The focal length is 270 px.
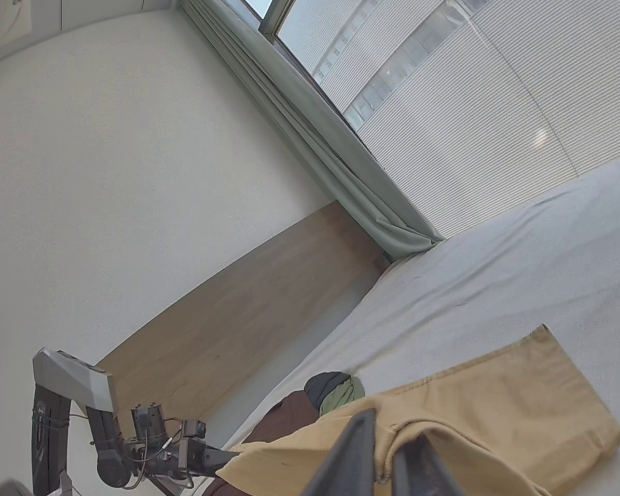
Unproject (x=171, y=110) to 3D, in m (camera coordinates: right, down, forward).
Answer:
(-0.754, -0.719, 1.330)

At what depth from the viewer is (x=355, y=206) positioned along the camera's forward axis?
1.331 m

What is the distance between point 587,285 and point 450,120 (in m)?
0.965

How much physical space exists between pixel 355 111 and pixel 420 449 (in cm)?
149.6

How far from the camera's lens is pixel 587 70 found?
51.8 cm

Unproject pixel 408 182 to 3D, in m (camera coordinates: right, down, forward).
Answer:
(0.478, -0.337, 1.273)

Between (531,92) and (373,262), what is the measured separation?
108.7cm

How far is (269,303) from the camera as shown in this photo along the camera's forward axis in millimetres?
1128

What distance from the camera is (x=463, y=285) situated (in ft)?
2.041

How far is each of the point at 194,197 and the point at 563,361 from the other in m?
1.361

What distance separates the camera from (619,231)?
29.0 centimetres

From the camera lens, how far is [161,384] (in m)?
0.851

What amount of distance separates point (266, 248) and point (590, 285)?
1149 millimetres

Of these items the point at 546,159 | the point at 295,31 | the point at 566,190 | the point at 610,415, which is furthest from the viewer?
the point at 295,31

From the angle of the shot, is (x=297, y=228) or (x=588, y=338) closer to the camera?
(x=588, y=338)

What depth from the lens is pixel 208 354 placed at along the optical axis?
0.956 metres

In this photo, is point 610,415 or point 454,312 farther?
point 454,312

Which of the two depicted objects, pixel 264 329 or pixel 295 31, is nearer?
pixel 264 329

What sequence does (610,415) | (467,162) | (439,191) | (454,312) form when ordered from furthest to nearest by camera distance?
(439,191) > (467,162) > (454,312) > (610,415)

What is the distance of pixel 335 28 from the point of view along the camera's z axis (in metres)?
1.187

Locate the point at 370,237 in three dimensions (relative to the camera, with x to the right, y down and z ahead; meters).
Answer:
(0.334, -0.062, 1.478)

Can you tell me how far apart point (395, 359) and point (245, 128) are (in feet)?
4.602

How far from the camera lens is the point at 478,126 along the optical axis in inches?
36.27
